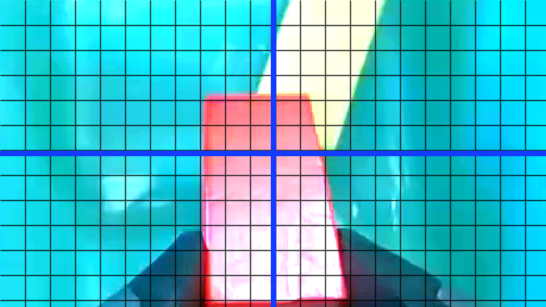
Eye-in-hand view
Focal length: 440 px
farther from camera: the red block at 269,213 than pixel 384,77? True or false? false
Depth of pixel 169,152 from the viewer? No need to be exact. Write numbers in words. one hundred forty-seven millimetres
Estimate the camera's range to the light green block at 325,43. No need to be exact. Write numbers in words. one hundred forty-nine millimetres
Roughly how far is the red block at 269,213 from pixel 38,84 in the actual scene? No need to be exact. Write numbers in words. eighty-five millimetres
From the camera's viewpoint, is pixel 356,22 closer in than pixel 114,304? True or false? false
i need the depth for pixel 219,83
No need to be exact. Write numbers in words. one hundred fifty-two millimetres
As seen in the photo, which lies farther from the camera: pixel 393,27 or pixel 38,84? pixel 393,27
